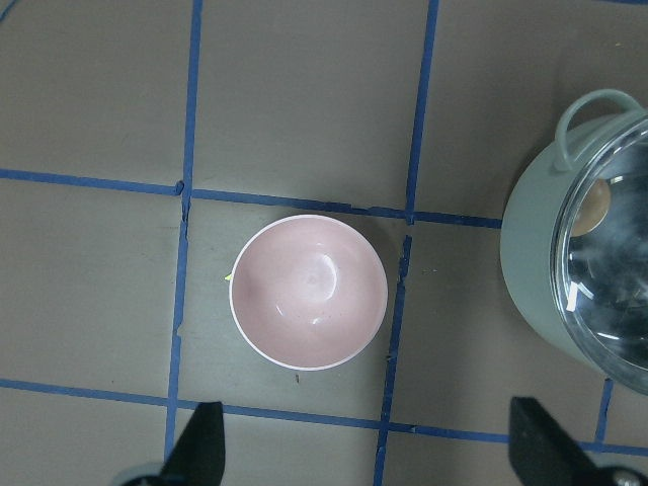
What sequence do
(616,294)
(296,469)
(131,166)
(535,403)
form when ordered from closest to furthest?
(535,403) → (616,294) → (131,166) → (296,469)

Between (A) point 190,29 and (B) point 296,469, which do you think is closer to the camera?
(A) point 190,29

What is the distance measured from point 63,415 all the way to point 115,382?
7.5 centimetres

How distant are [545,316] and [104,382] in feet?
1.527

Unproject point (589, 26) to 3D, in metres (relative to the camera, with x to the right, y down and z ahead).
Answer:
(0.263, -0.217, 0.470)

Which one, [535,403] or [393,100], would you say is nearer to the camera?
[535,403]

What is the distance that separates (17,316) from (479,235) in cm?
51.4

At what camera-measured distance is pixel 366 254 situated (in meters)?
0.453

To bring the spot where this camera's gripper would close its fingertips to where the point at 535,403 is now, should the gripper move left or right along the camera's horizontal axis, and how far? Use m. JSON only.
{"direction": "right", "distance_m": 0.050}

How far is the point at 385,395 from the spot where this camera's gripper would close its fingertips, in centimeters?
38.0

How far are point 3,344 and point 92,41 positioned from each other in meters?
0.348

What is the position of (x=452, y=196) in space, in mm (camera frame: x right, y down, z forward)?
(130, -47, 493)

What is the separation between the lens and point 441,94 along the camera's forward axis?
0.481 meters

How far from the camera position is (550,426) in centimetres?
12.5

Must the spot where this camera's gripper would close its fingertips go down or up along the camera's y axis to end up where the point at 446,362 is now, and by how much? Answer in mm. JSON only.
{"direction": "down", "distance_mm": 74}

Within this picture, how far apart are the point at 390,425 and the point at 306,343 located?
0.482ft

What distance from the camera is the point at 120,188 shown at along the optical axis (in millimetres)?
501

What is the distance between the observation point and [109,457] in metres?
0.536

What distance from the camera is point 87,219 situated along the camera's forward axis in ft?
1.656

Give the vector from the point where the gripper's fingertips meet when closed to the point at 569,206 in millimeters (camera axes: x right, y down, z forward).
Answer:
(178, -87, 208)

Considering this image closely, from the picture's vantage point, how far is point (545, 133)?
0.483 meters

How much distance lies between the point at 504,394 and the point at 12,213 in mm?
572

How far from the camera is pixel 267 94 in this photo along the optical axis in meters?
0.486

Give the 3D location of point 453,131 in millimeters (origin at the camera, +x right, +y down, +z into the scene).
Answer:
(129, -115, 485)

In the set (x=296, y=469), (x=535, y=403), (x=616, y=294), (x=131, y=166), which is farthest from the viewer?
(x=296, y=469)

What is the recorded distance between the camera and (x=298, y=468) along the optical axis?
0.532 m

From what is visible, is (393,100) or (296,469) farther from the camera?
(296,469)
